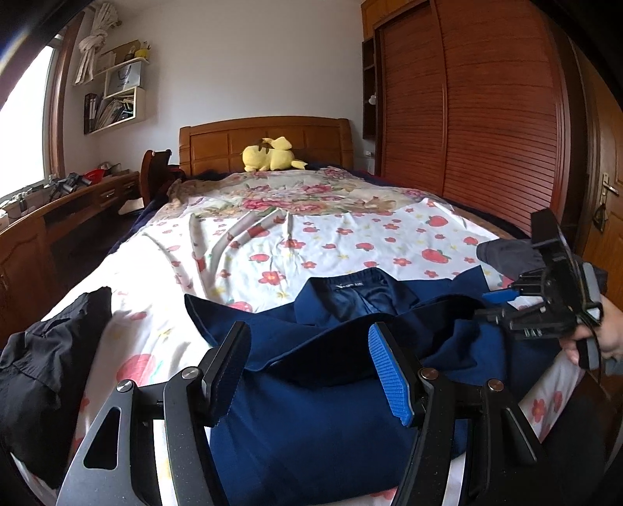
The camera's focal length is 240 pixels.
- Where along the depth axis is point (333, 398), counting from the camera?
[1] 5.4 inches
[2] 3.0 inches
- 1
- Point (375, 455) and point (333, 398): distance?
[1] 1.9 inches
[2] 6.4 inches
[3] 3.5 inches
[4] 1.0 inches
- 1
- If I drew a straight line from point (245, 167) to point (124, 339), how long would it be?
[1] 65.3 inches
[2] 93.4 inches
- 1
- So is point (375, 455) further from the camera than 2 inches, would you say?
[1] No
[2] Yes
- 2
